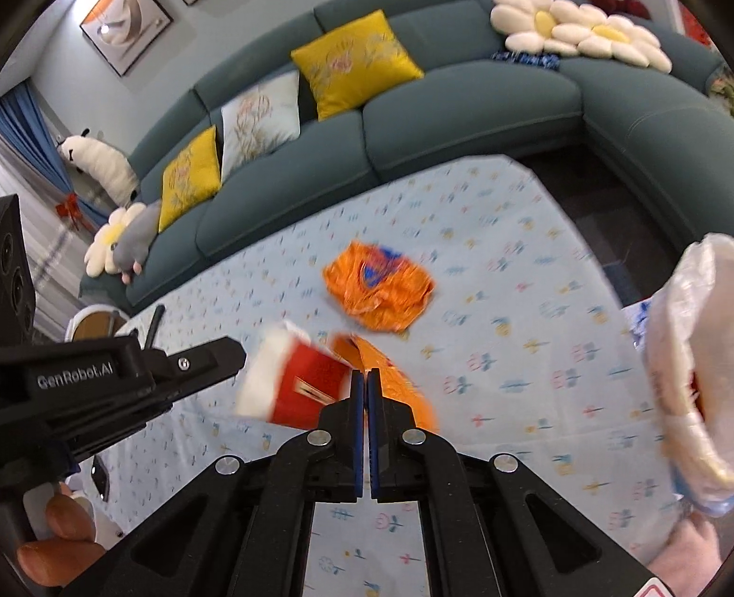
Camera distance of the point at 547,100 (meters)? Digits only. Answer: 0.565
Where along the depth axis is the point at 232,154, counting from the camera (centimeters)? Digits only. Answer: 101.5
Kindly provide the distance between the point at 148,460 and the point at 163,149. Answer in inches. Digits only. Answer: 64.7
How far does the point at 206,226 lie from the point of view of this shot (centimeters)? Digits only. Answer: 94.6
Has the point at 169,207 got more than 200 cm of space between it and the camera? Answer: No
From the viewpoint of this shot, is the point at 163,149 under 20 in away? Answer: No
